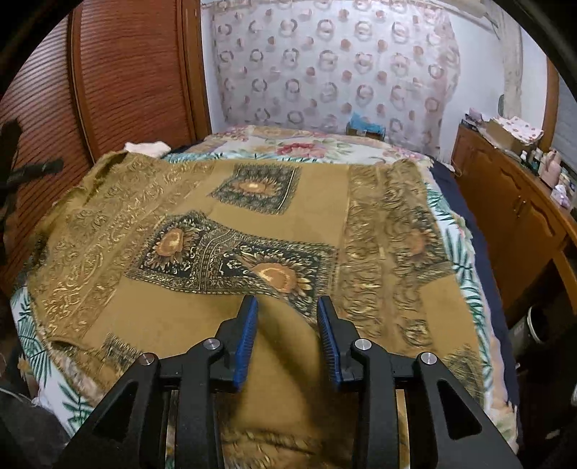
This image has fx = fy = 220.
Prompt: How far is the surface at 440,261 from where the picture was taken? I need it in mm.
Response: The surface at 440,261 has a depth from the camera of 161 mm.

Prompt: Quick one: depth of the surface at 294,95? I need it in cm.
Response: Measured from the camera, the surface at 294,95 is 171.3 cm away.

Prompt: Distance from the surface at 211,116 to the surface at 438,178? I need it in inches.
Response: Between the surface at 438,178 and the surface at 211,116, the distance is 86.4 in.

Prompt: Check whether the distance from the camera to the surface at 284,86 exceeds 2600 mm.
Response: Nope.

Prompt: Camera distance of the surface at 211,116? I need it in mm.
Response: The surface at 211,116 appears at a camera distance of 2023 mm.

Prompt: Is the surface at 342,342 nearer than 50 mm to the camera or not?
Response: Nope.

